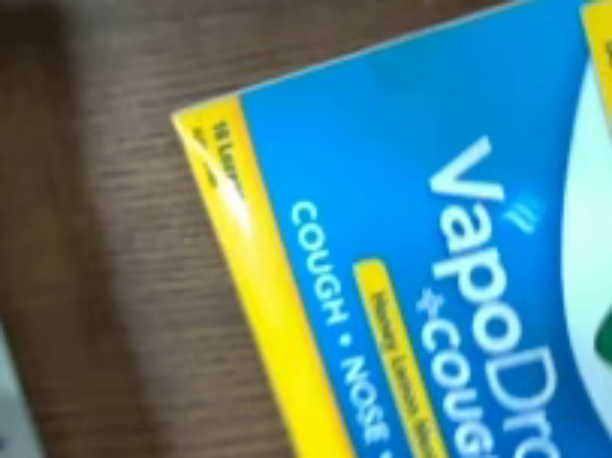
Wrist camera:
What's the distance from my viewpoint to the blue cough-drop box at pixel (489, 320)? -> 0.159 m
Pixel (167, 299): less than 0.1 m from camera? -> Nope
